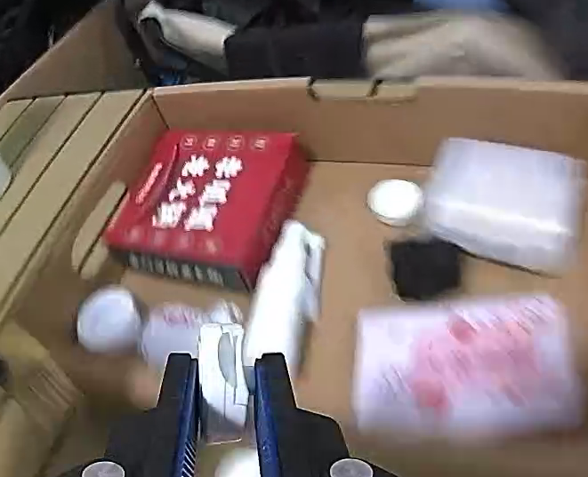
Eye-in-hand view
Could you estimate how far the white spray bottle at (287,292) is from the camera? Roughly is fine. Maybe 29 cm.
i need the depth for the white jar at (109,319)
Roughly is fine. I'd say 32 cm.
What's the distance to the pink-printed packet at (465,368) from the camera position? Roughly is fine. The depth is 25 cm.
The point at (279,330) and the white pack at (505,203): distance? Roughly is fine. Best guess: 14 cm.
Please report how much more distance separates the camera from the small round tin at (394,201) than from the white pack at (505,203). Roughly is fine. Close to 5 cm.
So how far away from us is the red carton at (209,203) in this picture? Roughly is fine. It's about 34 cm away.
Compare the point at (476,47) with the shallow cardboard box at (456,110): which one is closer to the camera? The shallow cardboard box at (456,110) sits closer.
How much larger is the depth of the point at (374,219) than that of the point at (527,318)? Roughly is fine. Around 9 cm deeper.
